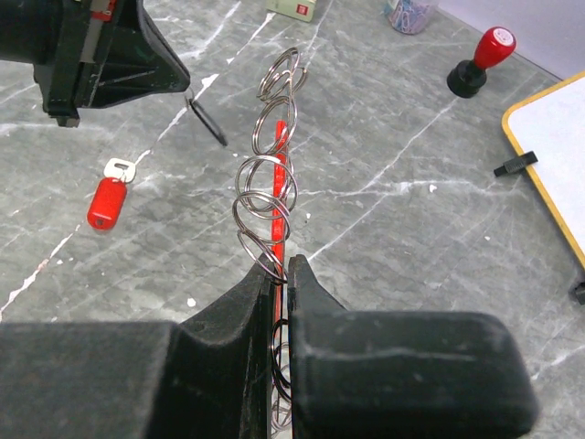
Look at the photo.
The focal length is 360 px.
(1) The red-capped stamp at (482, 60) vs the spot at pixel (169, 158), which is nearer the lens?
Solution: The spot at pixel (169, 158).
(2) camera to the red-tagged key at (109, 199) distance pls
Solution: Roughly 306 mm.
(3) How far are the red-tagged key at (109, 199) and the red-capped stamp at (482, 60) from each other?
Solution: Roughly 407 mm.
(4) Are the camera and the spot at pixel (450, 190) separated by more than 190 mm?
Solution: Yes.
(5) Tell me if the spot at pixel (250, 91) is nearer to the camera than 600 mm.
Solution: Yes.
(6) how far away is the spot at pixel (399, 266) from the camera in this shot
Solution: Roughly 345 mm.
(7) How much distance separates the camera from the spot at pixel (402, 272)?
Solution: Roughly 343 mm.
